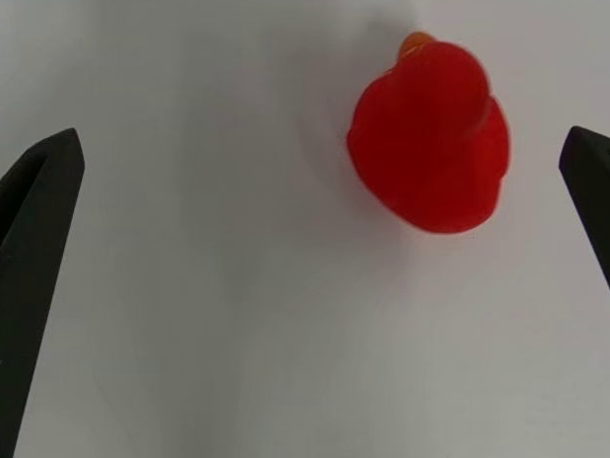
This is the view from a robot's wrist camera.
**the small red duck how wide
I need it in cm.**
roughly 4.7 centimetres

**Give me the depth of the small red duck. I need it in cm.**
roughly 16.3 centimetres

